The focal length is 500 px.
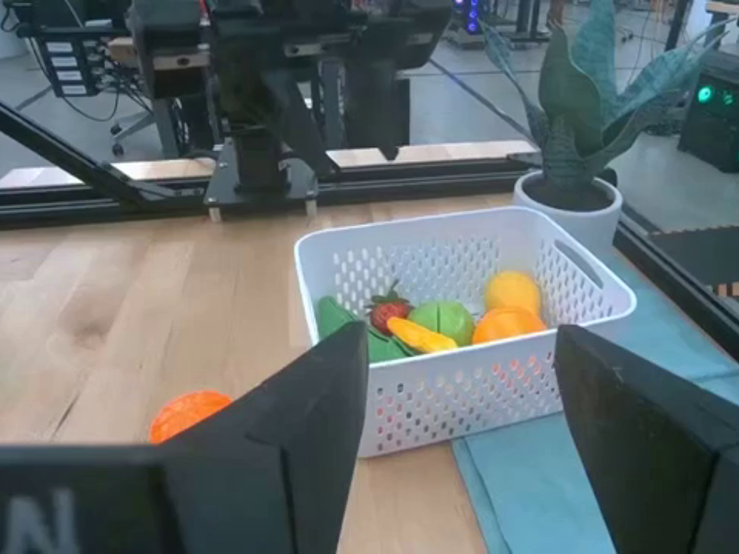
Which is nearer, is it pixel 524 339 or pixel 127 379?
pixel 524 339

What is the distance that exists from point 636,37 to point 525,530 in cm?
480.8

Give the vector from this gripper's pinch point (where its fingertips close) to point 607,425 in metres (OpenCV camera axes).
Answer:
(0.020, 0.008, -0.027)

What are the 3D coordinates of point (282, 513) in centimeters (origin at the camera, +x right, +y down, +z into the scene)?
(-1.0, 2.8, 6.2)

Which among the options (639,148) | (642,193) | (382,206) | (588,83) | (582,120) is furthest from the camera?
(639,148)

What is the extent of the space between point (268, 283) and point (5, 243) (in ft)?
0.979

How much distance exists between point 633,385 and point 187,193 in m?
0.582

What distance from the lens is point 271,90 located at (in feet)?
0.929

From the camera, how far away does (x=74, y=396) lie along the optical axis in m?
0.363

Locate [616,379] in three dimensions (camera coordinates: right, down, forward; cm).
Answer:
(4.0, 1.7, 7.8)

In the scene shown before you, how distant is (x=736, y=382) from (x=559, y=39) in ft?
0.919

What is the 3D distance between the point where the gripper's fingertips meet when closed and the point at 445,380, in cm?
17.0

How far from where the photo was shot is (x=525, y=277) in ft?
1.270

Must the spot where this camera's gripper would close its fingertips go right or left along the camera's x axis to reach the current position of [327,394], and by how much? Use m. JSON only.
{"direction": "left", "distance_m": 0.027}

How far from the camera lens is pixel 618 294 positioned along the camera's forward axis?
11.93 inches

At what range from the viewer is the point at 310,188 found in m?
0.591

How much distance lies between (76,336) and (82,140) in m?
2.942

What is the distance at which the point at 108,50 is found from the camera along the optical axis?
68.06 inches

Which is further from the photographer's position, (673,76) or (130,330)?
(130,330)

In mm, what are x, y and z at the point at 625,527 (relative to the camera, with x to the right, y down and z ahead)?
(41, 40, 77)

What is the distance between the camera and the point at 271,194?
22.91 inches

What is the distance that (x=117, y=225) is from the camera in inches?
22.78

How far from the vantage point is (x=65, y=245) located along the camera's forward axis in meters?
0.544

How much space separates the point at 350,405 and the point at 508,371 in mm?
207

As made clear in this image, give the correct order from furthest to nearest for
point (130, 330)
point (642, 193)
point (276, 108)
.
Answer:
point (642, 193)
point (130, 330)
point (276, 108)

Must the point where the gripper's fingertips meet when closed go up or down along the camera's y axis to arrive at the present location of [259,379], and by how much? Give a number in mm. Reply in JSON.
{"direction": "down", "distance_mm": 56}
